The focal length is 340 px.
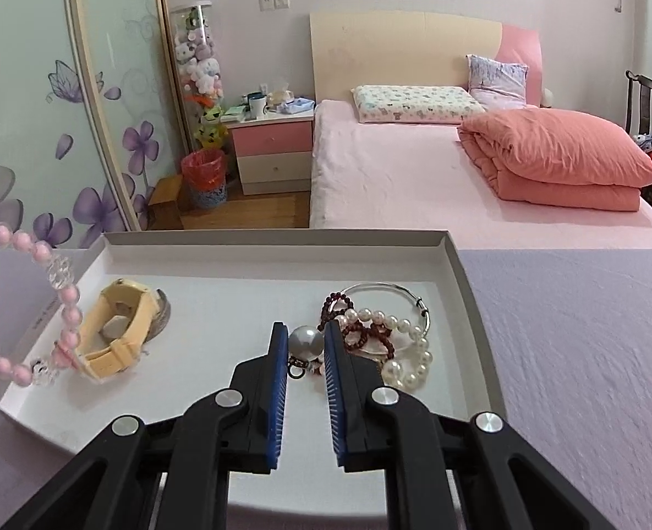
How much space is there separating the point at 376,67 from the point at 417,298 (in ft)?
6.09

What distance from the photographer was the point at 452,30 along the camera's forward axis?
60.17 inches

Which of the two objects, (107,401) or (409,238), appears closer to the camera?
(107,401)

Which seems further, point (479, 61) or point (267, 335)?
point (479, 61)

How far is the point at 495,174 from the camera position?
1.02m

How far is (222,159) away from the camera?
1.74 m

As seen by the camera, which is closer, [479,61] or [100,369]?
[100,369]

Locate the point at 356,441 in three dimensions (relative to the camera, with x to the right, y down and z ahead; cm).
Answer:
(0.7, 4.0, 7.0)

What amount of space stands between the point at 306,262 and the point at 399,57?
1.86 meters

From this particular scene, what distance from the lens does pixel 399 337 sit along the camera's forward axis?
0.734 ft

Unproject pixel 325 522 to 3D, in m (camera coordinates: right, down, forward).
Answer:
(0.002, 0.119, 0.124)

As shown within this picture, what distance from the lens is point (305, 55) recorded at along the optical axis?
1716mm

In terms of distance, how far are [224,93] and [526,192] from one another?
176.9 cm

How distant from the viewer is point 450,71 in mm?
1673

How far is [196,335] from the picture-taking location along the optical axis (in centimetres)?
23.0

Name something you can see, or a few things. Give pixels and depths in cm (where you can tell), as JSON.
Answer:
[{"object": "white shallow tray", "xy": [284, 238], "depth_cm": 27.8}, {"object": "silver bangle", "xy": [388, 285]}, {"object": "large grey pearl pendant", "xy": [304, 343], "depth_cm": 12.7}, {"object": "lilac cloth-covered table", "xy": [582, 358], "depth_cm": 19.2}, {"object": "cream wristwatch", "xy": [125, 325]}, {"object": "pink bed", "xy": [416, 186], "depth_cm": 102.6}]

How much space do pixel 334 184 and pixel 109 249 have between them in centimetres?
83.9

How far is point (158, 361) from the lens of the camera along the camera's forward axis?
21.1 centimetres
